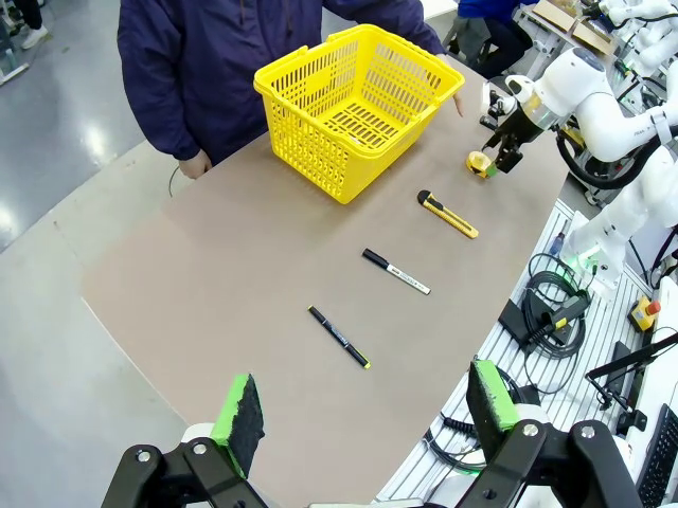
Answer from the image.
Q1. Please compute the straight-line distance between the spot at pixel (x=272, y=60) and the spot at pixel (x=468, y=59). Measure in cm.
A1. Somewhere around 236.1 centimeters.

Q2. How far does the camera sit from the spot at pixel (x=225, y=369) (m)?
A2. 0.541 meters or so.

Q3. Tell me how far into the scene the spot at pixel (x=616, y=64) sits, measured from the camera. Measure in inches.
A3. It's roughly 75.4 inches from the lens.

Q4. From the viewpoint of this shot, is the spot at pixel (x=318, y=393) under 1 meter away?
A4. Yes.

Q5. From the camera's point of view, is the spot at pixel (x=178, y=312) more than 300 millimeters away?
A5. Yes.

